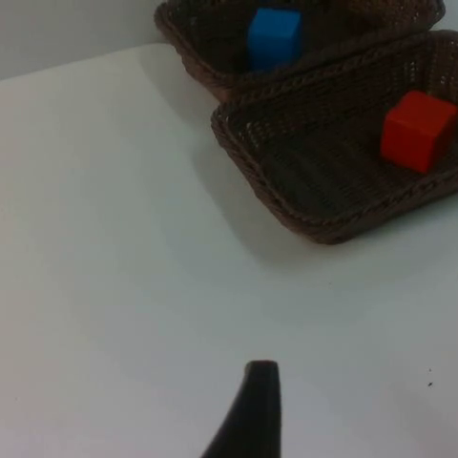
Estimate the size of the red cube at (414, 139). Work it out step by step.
True size ≈ 6.8 cm
Opposite edges: (405, 166), (431, 96)
Size in pixels = √((431 - 405)² + (166 - 96)²) = 75 px
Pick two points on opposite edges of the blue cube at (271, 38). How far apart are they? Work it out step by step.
True size ≈ 5.7 cm
Opposite edges: (247, 38), (299, 40)
Size in pixels = √((299 - 247)² + (40 - 38)²) = 52 px
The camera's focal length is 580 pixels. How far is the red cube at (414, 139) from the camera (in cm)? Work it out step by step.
Distance from the camera = focal length × true size / size in pixels = 580 × 6.8 / 75 = 52.6 cm
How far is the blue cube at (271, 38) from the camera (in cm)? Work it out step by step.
Distance from the camera = focal length × true size / size in pixels = 580 × 5.7 / 52 = 63.6 cm
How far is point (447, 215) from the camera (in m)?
0.541
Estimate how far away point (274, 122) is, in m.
0.587
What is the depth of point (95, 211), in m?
0.563
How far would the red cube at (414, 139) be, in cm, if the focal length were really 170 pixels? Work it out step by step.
Distance from the camera = focal length × true size / size in pixels = 170 × 6.8 / 75 = 15.4 cm
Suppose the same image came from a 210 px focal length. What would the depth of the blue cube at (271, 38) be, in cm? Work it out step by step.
Distance from the camera = focal length × true size / size in pixels = 210 × 5.7 / 52 = 23.0 cm
